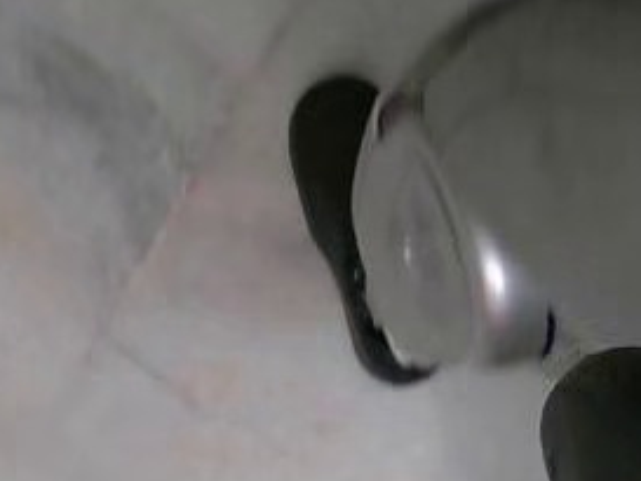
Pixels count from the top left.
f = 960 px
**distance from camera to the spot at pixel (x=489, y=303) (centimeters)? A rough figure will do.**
23cm

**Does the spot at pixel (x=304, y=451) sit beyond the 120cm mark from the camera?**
No

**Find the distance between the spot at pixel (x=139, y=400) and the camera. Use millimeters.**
606mm

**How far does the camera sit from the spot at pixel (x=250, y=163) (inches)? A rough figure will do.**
23in

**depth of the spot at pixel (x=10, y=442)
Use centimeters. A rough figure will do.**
60cm

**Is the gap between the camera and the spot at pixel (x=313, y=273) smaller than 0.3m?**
No

